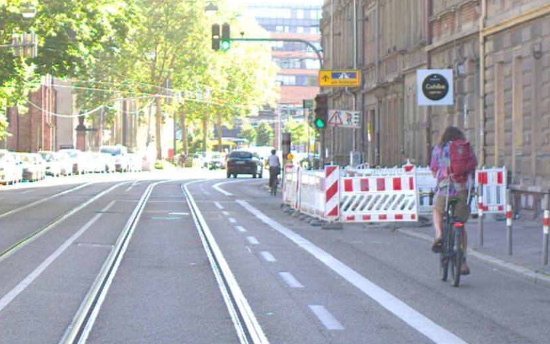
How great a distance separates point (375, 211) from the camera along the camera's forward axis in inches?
1801

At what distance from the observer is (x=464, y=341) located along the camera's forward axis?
18606 mm

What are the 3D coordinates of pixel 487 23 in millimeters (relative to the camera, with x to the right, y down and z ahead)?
(5203, -3629, 56371)

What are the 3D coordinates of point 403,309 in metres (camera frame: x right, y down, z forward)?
(1.24, 1.32, 22.13)

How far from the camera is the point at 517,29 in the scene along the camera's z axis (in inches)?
2003

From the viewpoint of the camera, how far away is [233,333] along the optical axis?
1928cm

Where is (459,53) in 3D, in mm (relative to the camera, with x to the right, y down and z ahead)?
(4970, -3185, 61989)

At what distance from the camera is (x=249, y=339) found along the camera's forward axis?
1854cm

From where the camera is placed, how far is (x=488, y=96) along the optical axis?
56.2 meters

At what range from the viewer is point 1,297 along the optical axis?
23158 mm

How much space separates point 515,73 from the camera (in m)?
51.8

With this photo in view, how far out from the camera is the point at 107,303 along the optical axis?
74.6ft
